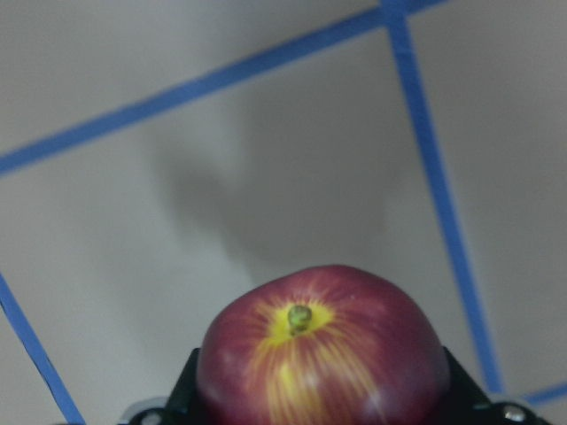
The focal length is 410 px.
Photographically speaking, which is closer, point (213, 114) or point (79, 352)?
point (213, 114)

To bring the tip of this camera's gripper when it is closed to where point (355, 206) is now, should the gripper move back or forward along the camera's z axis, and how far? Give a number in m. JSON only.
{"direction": "forward", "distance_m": 0.065}

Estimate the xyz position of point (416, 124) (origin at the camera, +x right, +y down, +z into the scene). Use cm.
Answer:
(6.9, -4.7, 21.6)

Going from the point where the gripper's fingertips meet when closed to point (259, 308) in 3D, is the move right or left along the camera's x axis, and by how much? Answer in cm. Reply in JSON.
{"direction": "left", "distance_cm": 2.3}

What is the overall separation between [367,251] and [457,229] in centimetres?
5.1

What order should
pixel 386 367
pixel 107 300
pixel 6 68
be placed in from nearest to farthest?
pixel 386 367 → pixel 6 68 → pixel 107 300

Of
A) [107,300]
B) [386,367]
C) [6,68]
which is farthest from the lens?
[107,300]

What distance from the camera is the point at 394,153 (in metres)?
0.22

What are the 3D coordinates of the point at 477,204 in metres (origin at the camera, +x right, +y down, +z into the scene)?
(0.106, -0.005, 0.227)

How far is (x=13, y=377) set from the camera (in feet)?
0.79

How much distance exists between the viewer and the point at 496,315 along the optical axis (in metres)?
0.24

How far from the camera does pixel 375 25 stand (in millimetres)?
203

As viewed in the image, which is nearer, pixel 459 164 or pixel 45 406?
pixel 459 164

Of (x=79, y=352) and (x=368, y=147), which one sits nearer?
(x=368, y=147)

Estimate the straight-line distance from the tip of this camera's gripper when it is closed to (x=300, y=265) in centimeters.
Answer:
7.8

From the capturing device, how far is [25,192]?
0.22 metres

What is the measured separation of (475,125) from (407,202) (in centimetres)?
5.3

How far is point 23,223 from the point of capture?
221 millimetres

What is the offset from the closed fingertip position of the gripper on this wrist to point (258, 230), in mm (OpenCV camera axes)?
(-28, -48, 67)

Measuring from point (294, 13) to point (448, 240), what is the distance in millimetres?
146

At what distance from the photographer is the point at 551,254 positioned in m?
0.23

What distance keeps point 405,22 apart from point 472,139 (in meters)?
0.07

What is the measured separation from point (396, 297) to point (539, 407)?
186 mm

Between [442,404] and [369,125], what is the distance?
0.14m

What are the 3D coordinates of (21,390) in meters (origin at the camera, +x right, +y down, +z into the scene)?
(-0.157, 0.105, 0.243)

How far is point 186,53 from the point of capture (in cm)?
20.4

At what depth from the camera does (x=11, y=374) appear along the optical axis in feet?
0.79
